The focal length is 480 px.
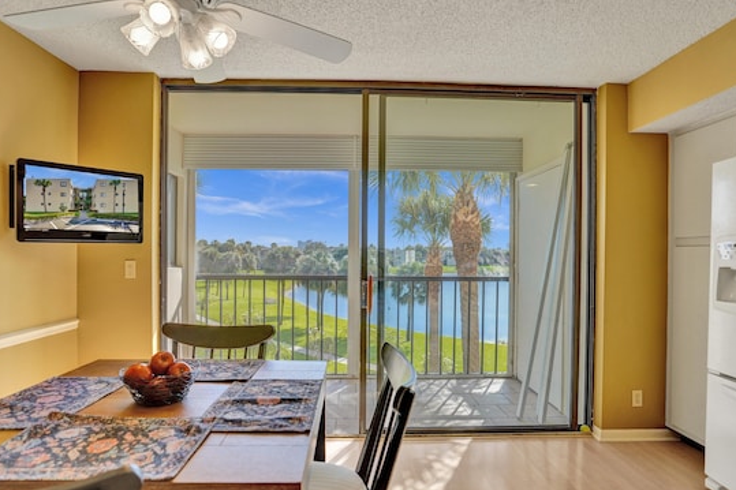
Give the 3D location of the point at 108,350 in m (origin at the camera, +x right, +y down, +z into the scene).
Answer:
(-1.59, 0.64, 2.88)

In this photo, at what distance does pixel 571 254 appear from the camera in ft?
10.8

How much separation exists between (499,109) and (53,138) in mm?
2824

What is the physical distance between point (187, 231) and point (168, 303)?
0.91m

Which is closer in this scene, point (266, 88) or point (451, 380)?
point (266, 88)

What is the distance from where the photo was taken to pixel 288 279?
4353 millimetres

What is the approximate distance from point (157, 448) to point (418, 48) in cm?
222

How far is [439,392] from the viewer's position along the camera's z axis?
3586 mm

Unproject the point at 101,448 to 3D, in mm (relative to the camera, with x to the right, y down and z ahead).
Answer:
(-638, 487, 1124)

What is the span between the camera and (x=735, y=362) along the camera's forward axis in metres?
2.27

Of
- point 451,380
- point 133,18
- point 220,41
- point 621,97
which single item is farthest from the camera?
point 451,380

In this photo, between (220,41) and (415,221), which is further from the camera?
(415,221)

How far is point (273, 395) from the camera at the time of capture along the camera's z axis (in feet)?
5.10

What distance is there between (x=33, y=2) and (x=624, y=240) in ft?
11.3

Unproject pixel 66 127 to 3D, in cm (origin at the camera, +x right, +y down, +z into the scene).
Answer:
(-178, -69, 277)

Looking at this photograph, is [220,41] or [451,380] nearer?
[220,41]

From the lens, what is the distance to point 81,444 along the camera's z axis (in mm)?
1140

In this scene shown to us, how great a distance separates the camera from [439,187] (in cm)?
337

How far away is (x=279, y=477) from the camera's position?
40.1 inches

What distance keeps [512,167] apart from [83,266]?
294cm

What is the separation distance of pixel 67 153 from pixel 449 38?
2.28 m

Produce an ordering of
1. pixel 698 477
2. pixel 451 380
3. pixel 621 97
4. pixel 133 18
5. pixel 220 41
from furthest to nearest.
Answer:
pixel 451 380
pixel 621 97
pixel 698 477
pixel 133 18
pixel 220 41

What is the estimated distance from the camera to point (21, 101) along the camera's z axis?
240cm
